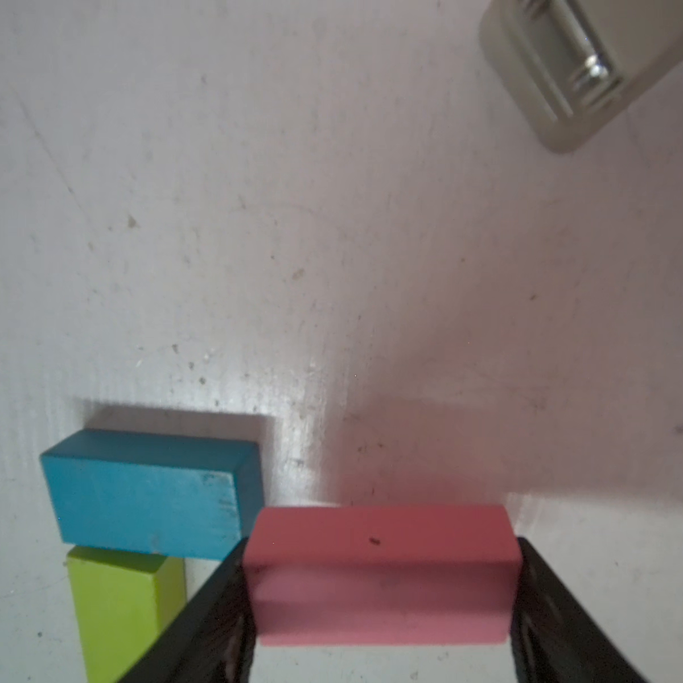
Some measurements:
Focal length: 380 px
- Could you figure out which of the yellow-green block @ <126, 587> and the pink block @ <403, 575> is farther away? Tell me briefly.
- The yellow-green block, I'd say.
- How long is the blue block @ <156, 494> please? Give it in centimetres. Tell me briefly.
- It measures roughly 6.1 centimeters.
